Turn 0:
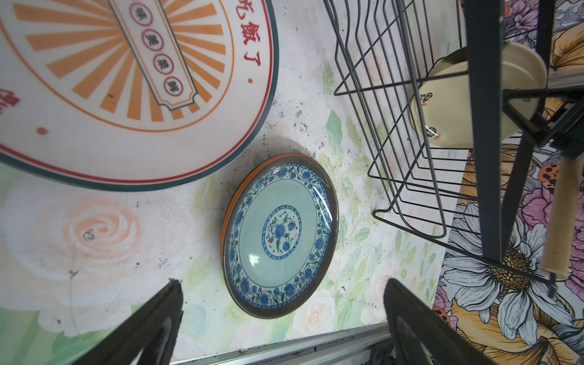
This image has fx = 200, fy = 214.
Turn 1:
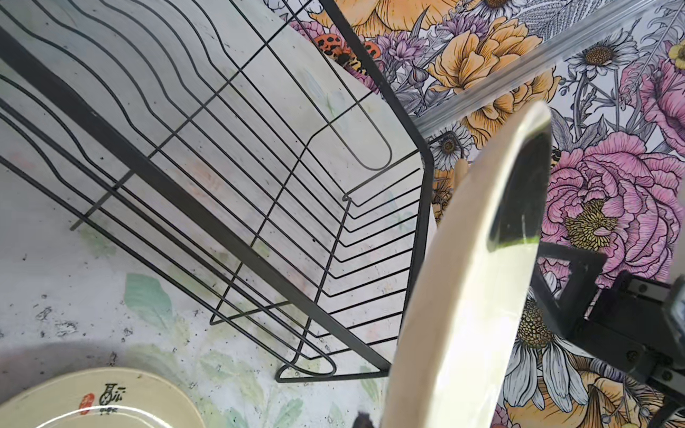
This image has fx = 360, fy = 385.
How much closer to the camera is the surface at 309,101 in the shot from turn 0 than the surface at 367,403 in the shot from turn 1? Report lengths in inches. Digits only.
8.5
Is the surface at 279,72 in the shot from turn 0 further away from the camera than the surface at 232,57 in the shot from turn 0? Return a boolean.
True
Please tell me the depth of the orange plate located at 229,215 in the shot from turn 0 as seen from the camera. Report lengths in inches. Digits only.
6.4
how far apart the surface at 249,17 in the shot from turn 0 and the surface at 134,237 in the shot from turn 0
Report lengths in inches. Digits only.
7.0
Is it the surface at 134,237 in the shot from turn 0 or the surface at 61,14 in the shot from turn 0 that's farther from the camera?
surface at 134,237 in the shot from turn 0
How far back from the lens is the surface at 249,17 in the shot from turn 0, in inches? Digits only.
6.0
